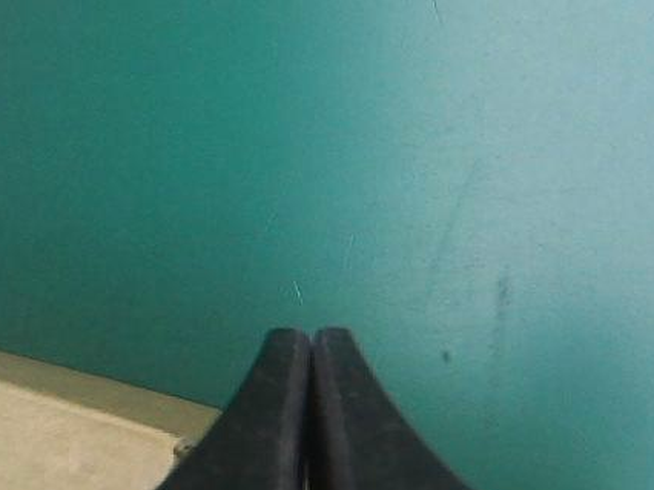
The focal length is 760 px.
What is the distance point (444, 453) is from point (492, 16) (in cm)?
20.0

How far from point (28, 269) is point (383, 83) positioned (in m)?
0.217

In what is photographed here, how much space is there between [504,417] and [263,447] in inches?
10.42

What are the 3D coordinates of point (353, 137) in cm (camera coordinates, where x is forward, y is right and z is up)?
(36.8, 1.3, 5.3)

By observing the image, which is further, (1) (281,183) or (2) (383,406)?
(1) (281,183)

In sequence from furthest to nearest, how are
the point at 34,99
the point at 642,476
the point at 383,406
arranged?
the point at 34,99 > the point at 642,476 > the point at 383,406

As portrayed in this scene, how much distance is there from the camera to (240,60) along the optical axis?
15.45 inches

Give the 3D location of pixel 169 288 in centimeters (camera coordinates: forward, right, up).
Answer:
(38.8, -8.0, -2.2)

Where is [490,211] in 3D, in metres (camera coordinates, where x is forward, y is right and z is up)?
(0.344, 0.074, 0.015)

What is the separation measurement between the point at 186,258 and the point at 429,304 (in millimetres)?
126

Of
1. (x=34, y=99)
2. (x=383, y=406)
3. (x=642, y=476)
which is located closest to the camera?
(x=383, y=406)

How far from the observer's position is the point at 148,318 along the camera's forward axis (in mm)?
388

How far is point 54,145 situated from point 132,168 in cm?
5.4

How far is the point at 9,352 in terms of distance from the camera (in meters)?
0.410

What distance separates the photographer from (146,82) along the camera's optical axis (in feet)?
1.340

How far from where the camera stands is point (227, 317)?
37.6 centimetres

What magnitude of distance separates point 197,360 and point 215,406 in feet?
0.078

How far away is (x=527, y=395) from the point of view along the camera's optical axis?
330 mm

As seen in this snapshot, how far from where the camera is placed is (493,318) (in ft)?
1.109

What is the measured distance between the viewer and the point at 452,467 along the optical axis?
335 mm

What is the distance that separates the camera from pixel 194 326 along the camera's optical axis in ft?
1.249

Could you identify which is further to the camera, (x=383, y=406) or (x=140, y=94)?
(x=140, y=94)

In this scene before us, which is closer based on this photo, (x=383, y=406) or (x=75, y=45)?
(x=383, y=406)
